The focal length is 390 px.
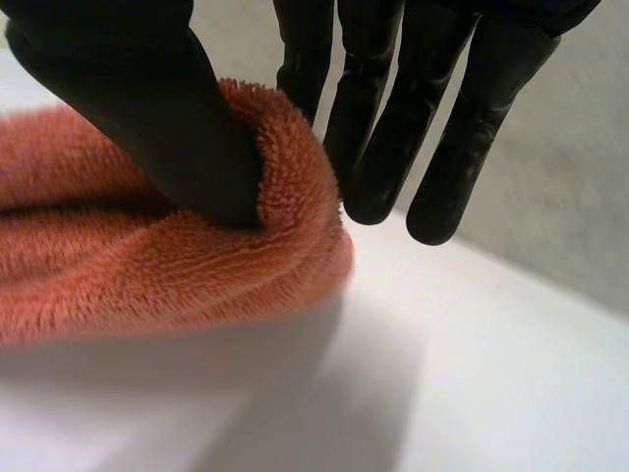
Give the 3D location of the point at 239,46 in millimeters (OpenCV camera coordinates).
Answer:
(-125, -324, 672)

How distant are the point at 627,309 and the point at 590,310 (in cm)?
10.2

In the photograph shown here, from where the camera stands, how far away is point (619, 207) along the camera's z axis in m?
0.509

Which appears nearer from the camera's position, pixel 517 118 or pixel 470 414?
pixel 470 414

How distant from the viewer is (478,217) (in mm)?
580

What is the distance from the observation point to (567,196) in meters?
0.529

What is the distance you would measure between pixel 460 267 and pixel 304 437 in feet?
1.007

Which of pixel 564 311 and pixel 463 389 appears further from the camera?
pixel 564 311

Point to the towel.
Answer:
(148, 266)

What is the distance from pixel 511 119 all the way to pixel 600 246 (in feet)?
0.699

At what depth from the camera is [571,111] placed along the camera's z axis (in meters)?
0.506

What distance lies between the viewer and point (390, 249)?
46.0 centimetres

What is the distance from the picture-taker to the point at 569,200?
0.529 meters

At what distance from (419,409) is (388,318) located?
91mm

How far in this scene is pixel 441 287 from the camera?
16.39 inches

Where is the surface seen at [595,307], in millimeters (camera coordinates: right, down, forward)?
(379, 99, 512)

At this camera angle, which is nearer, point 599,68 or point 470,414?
point 470,414

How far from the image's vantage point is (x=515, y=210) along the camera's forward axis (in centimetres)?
55.8
